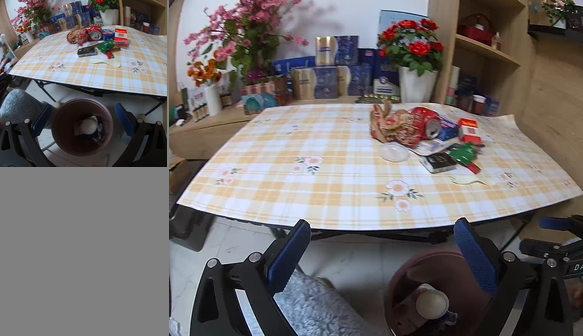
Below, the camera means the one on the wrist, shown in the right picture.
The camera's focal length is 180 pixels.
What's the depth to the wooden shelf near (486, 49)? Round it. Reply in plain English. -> Its depth is about 55 cm.
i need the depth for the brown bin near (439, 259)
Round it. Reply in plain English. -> The depth is 37 cm.
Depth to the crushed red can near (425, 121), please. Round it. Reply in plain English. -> It's about 41 cm away.
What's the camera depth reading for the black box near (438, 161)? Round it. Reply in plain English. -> Somewhere near 34 cm.
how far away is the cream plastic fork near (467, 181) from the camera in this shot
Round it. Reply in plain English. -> I'd say 32 cm.
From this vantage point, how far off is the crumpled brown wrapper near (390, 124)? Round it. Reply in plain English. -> Roughly 39 cm.
